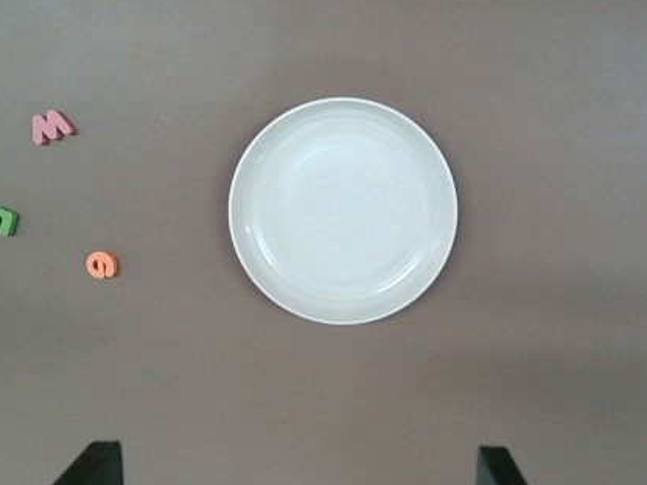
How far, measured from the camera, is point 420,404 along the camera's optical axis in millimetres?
574

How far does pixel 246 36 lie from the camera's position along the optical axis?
52.2 cm

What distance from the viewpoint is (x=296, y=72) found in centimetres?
52.6

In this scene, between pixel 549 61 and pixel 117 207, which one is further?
pixel 117 207

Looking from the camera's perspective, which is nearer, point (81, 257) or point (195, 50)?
point (195, 50)

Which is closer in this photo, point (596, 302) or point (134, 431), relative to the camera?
point (596, 302)

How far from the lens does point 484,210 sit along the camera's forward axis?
0.538m

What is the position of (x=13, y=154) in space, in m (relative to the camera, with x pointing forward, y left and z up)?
(0.553, 0.281, 0.080)

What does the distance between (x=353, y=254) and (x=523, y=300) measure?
0.163 meters

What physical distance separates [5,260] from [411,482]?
44.4 centimetres

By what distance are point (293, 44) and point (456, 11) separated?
0.468ft

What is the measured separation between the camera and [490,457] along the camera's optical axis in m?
0.142

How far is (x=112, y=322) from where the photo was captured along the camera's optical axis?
1.894 ft

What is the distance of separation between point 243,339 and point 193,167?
167mm

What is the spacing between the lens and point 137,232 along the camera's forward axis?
0.560 metres

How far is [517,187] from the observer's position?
532 mm

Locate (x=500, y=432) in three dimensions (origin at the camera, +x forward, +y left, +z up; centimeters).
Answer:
(57.5, -17.1, -18.4)
